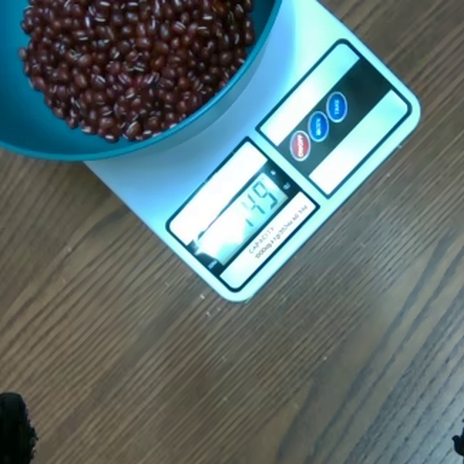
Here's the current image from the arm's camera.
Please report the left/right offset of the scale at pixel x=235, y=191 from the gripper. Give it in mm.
12 millimetres to the left
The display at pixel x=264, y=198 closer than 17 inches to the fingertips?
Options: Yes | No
Yes
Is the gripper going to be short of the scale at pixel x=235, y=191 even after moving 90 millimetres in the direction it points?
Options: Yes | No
Yes
